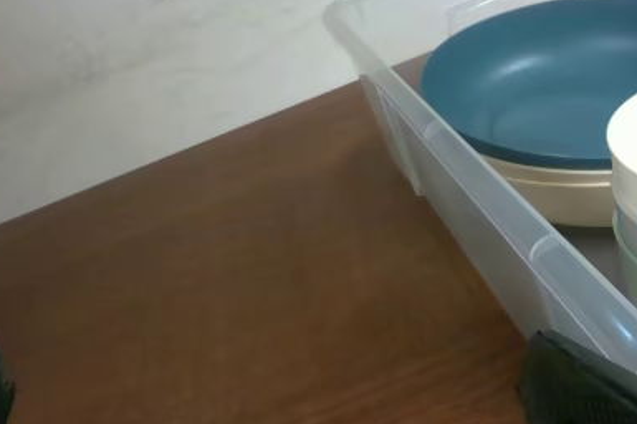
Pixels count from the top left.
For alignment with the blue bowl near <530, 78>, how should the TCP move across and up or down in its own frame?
0.195 metres right; 0.042 metres down

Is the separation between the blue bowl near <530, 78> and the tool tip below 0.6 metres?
yes

